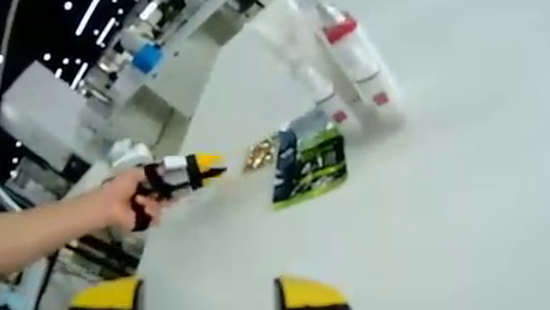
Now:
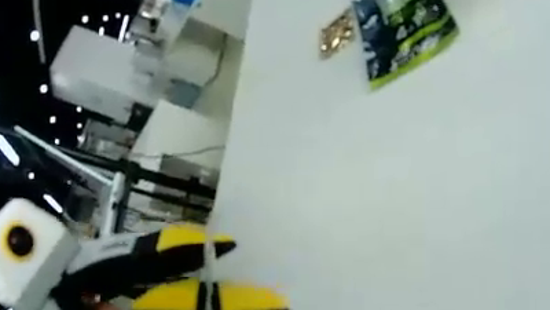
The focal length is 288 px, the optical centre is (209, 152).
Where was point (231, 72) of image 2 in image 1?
[170, 148]
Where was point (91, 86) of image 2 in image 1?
[36, 125]
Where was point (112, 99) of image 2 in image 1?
[51, 144]
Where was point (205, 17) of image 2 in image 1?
[158, 88]
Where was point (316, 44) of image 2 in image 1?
[243, 159]
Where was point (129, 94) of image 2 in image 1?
[69, 144]
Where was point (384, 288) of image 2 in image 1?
out of view
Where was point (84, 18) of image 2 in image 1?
[46, 55]
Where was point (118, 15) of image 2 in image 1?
[78, 61]
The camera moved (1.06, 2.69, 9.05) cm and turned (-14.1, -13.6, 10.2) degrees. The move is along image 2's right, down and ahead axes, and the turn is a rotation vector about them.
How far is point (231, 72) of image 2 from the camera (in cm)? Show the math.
Match in image 1: (170, 148)
Lens distortion: small
With the camera's turn undone = (170, 148) rotated by (14.1, 13.6, -10.2) degrees = (232, 77)
Disparity in y = 77 - 72 = 5 px, too small to triangulate
Estimated depth ~ 308.7 cm
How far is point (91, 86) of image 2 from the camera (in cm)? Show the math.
Match in image 1: (36, 125)
Lens distortion: too large to triangulate
Estimated depth ~ 420.5 cm
